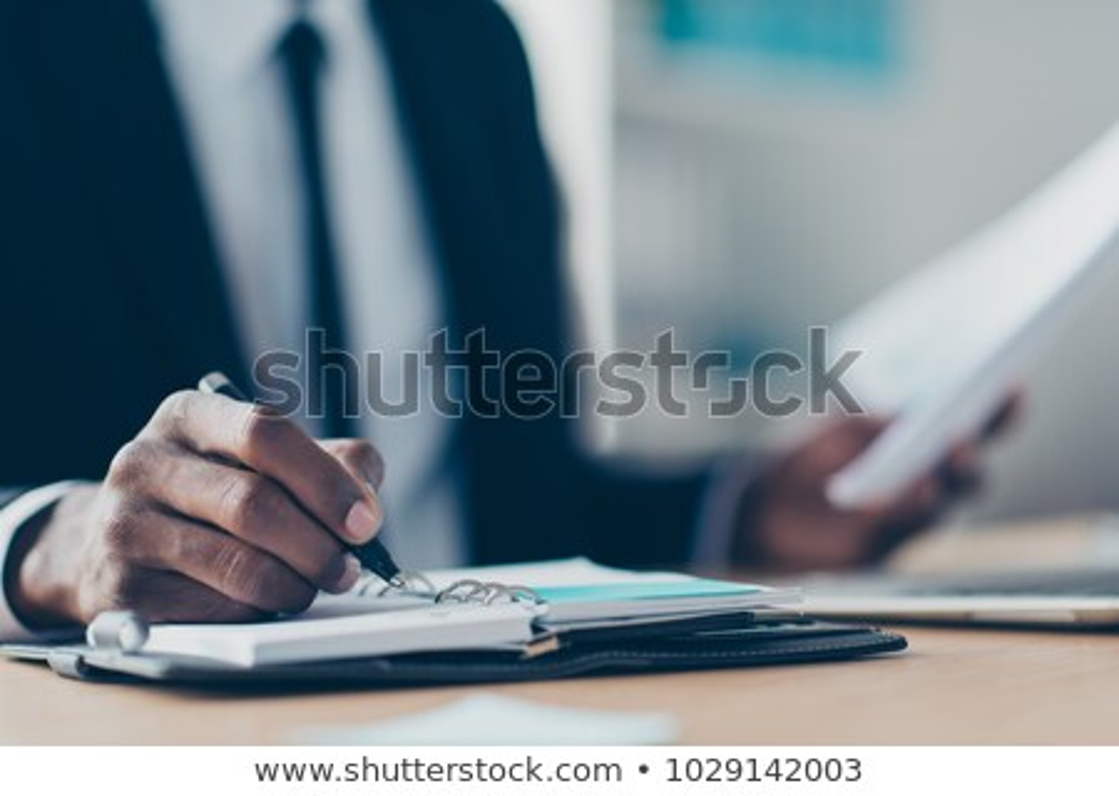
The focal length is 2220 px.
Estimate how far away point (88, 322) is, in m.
1.29
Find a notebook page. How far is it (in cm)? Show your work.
Location: (349, 635)
Opposite edges: (145, 645), (528, 625)
Apparent size = sqrt((528 - 145)**2 + (645 - 625)**2) = 384 px
Actual size ~ 13.7 cm
Distance = focal length * actual size / apparent size = 2220 * 13.7 / 384 = 79.2 cm
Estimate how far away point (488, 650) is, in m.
0.82
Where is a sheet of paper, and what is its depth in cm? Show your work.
Location: (506, 730)
Opposite edges: (297, 740), (675, 725)
Apparent size = sqrt((675 - 297)**2 + (740 - 725)**2) = 378 px
Actual size ~ 12.8 cm
Distance = focal length * actual size / apparent size = 2220 * 12.8 / 378 = 75.2 cm
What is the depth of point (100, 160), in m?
1.28
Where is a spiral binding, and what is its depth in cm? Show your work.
Location: (453, 590)
Opposite edges: (359, 585), (543, 600)
Apparent size = sqrt((543 - 359)**2 + (600 - 585)**2) = 185 px
Actual size ~ 7.3 cm
Distance = focal length * actual size / apparent size = 2220 * 7.3 / 185 = 87.6 cm
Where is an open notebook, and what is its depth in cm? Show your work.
Location: (466, 620)
Opposite edges: (142, 650), (794, 595)
Apparent size = sqrt((794 - 142)**2 + (650 - 595)**2) = 654 px
Actual size ~ 24.2 cm
Distance = focal length * actual size / apparent size = 2220 * 24.2 / 654 = 82.1 cm
